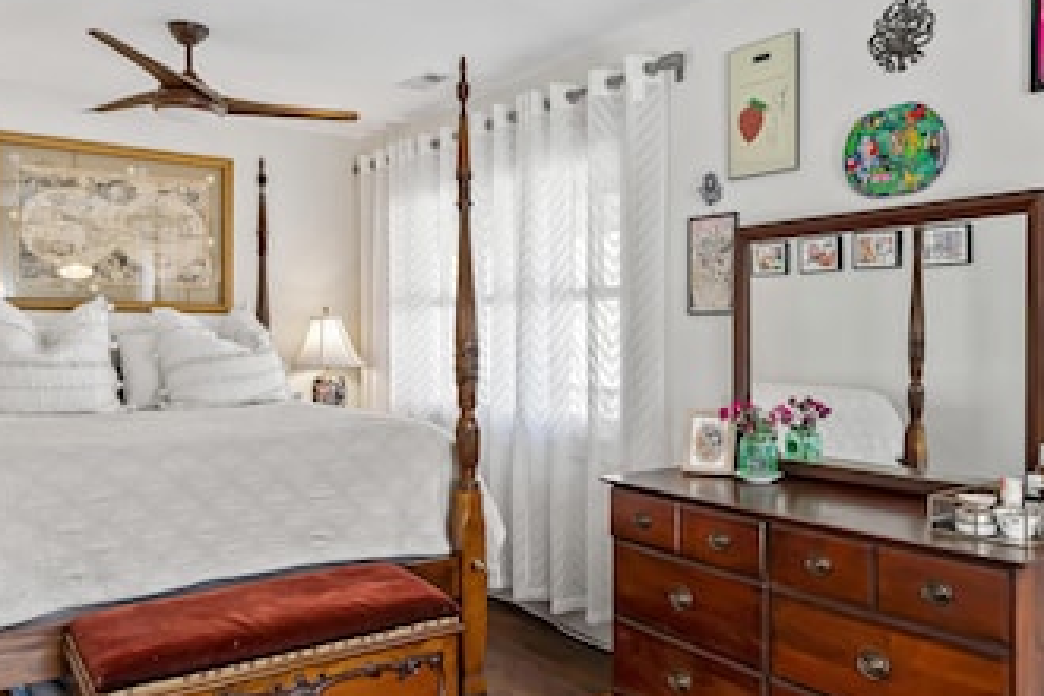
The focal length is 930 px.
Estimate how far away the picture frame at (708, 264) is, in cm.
323.0
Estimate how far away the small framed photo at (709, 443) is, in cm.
281.6
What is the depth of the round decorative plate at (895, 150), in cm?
264.6
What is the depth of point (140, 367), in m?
4.21
